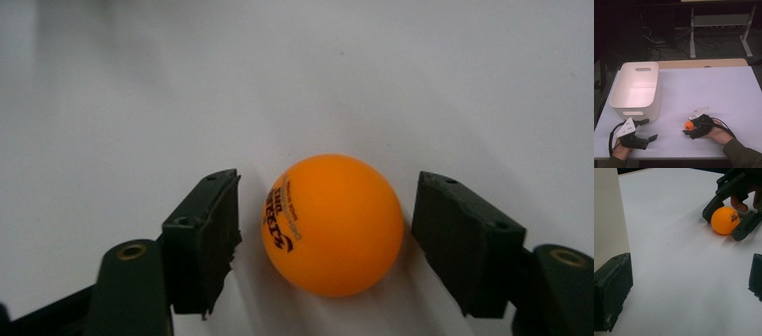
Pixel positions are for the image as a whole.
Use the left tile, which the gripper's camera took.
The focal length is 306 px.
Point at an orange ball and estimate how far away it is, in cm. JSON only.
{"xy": [332, 224], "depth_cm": 7.2}
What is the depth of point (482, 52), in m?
0.15
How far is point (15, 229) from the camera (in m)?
0.11
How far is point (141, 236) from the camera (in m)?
0.11
